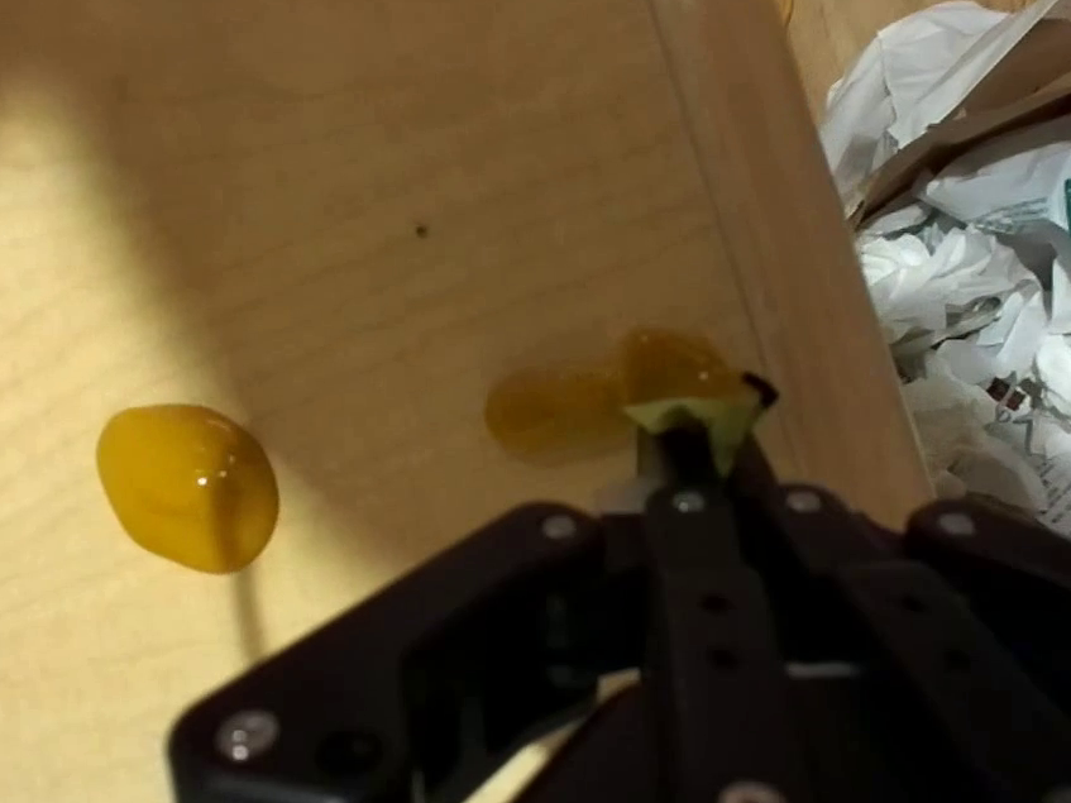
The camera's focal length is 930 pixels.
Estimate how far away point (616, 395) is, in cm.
19.2
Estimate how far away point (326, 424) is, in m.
0.212
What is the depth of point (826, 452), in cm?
18.5
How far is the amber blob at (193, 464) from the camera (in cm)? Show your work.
Physical size ≈ 3.6 cm
Edges: (159, 554), (214, 411)
Size in pixels = √((214 - 159)² + (554 - 411)²) = 153 px
Depth = focal length × physical size / size in pixels = 930 × 3.6 / 153 = 21.9 cm
